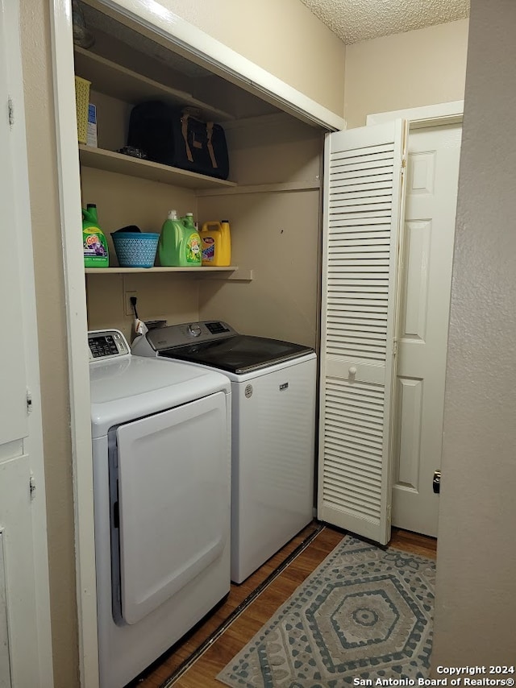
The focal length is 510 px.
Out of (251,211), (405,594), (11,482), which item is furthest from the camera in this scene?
(251,211)

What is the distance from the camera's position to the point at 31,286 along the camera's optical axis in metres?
1.25

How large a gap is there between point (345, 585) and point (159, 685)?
0.91 m

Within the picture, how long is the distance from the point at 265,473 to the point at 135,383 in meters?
0.83

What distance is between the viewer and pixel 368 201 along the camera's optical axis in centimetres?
240

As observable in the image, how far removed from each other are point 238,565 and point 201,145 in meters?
2.04

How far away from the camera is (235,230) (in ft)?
9.50

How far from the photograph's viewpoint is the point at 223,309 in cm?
299

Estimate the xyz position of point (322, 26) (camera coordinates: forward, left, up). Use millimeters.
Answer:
(2320, -294, 1458)

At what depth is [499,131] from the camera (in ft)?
2.23

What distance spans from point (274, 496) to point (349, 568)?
0.49 m

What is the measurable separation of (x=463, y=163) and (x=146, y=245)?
68.3 inches

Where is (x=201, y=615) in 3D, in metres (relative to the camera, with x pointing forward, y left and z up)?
(2.00, 0.22, -1.07)

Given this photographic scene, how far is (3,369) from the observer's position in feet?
3.92

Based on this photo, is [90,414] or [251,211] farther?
[251,211]

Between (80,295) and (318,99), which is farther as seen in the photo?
(318,99)

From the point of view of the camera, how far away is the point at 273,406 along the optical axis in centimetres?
233

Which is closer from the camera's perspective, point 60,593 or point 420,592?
point 60,593

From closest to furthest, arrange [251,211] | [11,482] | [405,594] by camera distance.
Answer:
[11,482], [405,594], [251,211]

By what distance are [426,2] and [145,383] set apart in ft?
6.31

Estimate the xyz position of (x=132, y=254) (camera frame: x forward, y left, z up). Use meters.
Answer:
(2.23, 0.55, 0.40)

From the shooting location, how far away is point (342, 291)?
2.54 meters

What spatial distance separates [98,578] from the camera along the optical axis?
155 centimetres
